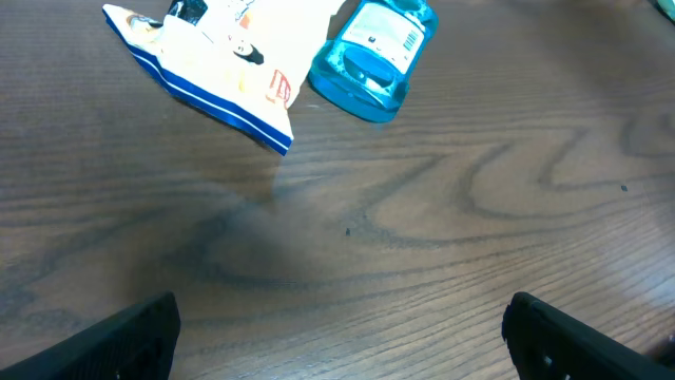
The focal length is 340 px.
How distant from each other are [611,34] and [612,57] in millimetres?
49

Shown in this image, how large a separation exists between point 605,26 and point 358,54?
42.1 cm

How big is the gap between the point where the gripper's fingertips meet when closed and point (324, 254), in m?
0.13

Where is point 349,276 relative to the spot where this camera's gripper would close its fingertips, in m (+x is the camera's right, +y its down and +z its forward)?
(0.007, 0.022, 0.132)

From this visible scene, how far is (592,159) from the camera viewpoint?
1.138ft

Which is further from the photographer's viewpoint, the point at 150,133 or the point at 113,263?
the point at 150,133

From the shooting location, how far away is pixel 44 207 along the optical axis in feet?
0.62

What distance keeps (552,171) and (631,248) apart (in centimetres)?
10.0

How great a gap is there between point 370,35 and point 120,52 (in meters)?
0.18

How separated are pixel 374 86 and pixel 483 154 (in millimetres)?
120

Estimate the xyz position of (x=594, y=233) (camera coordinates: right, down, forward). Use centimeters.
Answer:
(23.1, 3.9, 30.8)

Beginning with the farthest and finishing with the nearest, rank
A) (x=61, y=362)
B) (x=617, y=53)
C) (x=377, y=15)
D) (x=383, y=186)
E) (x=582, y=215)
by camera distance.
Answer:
(x=617, y=53) → (x=582, y=215) → (x=377, y=15) → (x=383, y=186) → (x=61, y=362)

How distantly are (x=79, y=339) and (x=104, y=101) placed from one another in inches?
8.05

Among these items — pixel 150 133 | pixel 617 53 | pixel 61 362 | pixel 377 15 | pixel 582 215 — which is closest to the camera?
pixel 61 362

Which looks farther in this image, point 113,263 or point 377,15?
point 377,15

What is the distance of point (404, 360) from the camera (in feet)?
0.71

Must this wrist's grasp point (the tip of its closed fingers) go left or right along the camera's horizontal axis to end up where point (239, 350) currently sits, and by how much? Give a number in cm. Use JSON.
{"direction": "left", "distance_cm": 5.6}

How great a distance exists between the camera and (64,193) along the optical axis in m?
0.20

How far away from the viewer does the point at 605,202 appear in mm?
329

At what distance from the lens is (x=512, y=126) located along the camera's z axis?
33.0cm

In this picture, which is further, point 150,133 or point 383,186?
point 383,186

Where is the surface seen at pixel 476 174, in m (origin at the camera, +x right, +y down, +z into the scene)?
(0.116, -0.014, 0.293)

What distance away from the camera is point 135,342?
0.08 metres

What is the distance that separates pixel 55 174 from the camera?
0.647 ft

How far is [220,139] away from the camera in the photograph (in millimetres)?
236

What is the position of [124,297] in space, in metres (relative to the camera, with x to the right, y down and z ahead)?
(-0.118, 0.058, 0.185)

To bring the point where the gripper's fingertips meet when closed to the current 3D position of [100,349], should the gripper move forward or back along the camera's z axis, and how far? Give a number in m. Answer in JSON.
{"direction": "back", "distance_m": 0.026}
